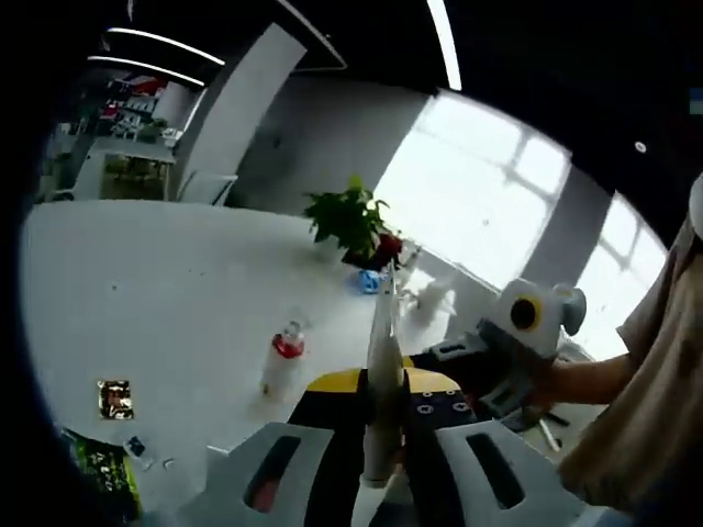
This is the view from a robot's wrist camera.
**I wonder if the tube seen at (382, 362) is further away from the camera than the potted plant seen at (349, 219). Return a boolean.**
False

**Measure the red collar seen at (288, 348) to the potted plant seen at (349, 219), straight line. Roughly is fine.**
731 mm

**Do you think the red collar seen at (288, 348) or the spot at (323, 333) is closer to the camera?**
The red collar seen at (288, 348)

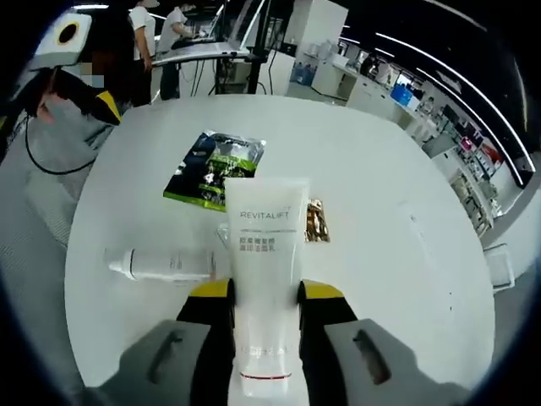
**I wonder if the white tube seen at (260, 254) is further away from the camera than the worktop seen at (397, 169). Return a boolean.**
False

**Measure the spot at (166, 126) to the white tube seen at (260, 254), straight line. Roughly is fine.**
338 mm

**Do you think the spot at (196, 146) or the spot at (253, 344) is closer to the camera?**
The spot at (253, 344)

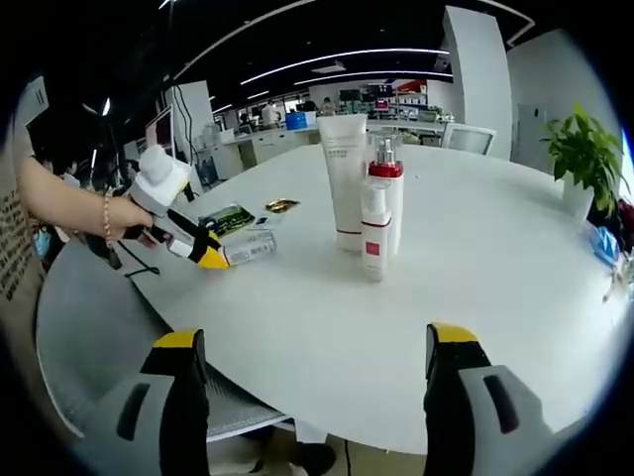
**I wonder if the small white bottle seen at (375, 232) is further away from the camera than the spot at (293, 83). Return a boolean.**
False

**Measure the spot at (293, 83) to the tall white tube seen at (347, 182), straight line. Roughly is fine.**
5875 mm

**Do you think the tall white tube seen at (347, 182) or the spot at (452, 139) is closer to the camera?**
The tall white tube seen at (347, 182)

